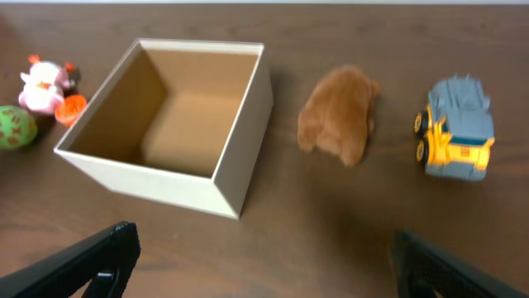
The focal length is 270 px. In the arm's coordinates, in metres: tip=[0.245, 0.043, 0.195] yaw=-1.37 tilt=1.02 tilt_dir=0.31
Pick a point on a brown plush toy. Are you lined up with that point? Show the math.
Brown plush toy: at (335, 119)
Where the gripper would land, going straight down: (298, 297)
Error right in the picture ≈ 0.054 m
Error up in the picture ≈ 0.164 m
Picture right, in the arm's axes = (cos(yaw), sin(yaw)) = (cos(-1.37), sin(-1.37)) = (0.199, -0.980)
Picture up, in the arm's axes = (-sin(yaw), cos(yaw)) = (0.980, 0.199)
Move = error right · picture right + error up · picture up = 0.054 · (0.199, -0.980) + 0.164 · (0.980, 0.199) = (0.171, -0.020) m
Target = tip + move = (0.245, 0.043) + (0.171, -0.020) = (0.416, 0.023) m
Length of the move = √(0.171² + (-0.020)²) = 0.172 m
Lined up (within 0.02 m)? 0.172 ≥ 0.02, so no
